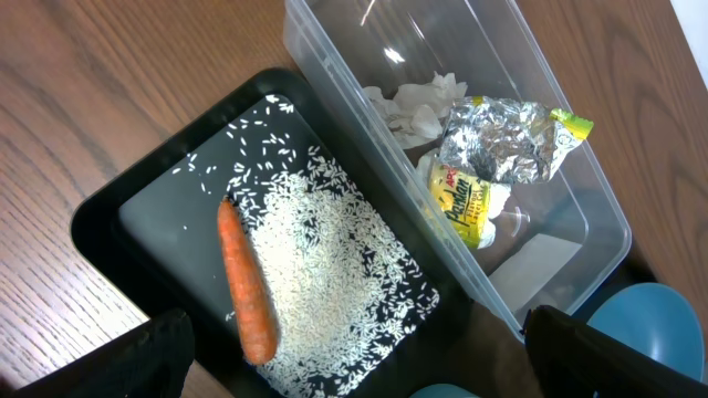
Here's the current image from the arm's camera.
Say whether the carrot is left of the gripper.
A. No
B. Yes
B
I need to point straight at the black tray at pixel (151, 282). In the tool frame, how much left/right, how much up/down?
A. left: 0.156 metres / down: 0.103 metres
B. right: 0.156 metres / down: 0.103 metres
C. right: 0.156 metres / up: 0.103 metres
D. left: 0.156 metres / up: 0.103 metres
A
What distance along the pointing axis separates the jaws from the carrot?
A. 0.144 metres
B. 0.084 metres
A
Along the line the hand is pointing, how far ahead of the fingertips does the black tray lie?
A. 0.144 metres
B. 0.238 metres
A
